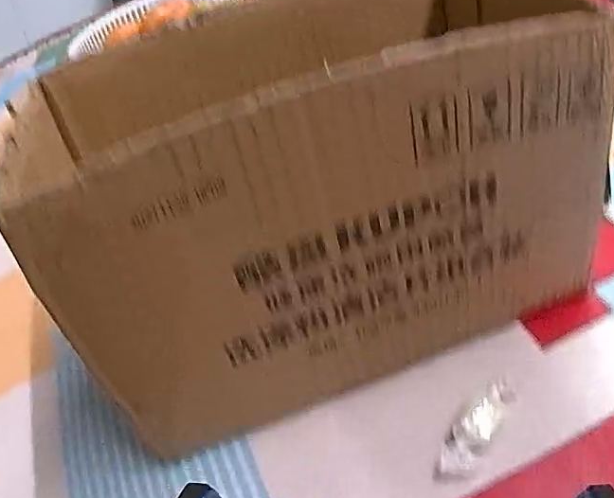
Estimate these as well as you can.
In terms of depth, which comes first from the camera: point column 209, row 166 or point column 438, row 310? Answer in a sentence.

Point column 209, row 166 is closer to the camera.

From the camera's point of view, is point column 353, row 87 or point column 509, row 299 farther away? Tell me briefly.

Point column 509, row 299, by depth.

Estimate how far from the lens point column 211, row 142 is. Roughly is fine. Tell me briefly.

Roughly 17 centimeters from the viewpoint.

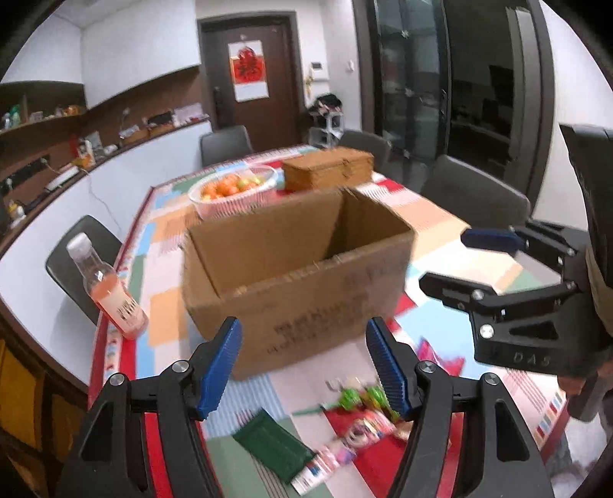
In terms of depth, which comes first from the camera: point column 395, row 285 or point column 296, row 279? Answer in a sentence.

Point column 296, row 279 is closer to the camera.

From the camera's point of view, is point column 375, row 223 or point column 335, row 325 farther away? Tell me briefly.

Point column 375, row 223, by depth.

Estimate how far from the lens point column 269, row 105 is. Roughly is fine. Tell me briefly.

Roughly 205 centimeters from the viewpoint.

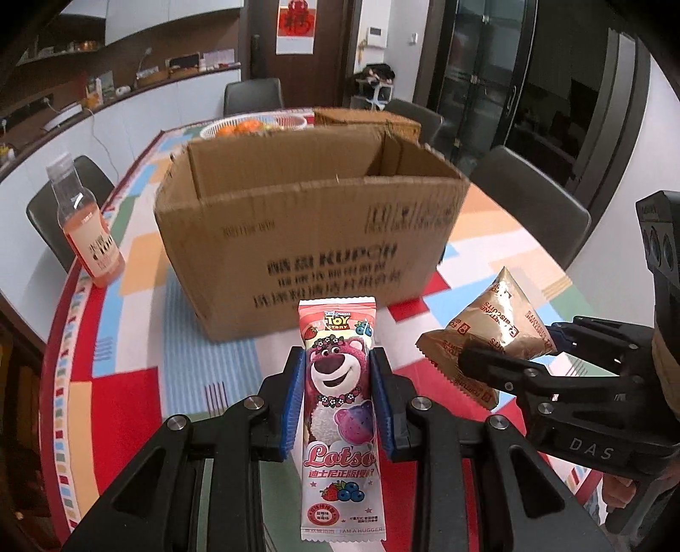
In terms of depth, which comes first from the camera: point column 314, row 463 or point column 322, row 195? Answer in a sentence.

Point column 314, row 463 is closer to the camera.

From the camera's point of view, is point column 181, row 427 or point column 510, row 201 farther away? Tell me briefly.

Point column 510, row 201, by depth.

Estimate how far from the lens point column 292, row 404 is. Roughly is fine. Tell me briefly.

Roughly 9 centimeters from the viewpoint.

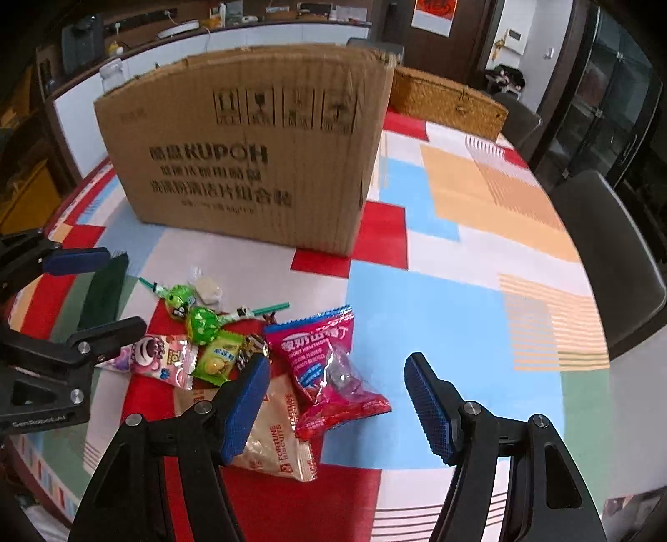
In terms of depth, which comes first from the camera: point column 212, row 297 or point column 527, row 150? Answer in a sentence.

Point column 212, row 297 is closer to the camera.

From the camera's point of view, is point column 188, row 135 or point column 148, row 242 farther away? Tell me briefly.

Point column 148, row 242, by depth.

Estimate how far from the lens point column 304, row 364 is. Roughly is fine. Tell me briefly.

Roughly 14 centimeters from the viewpoint.

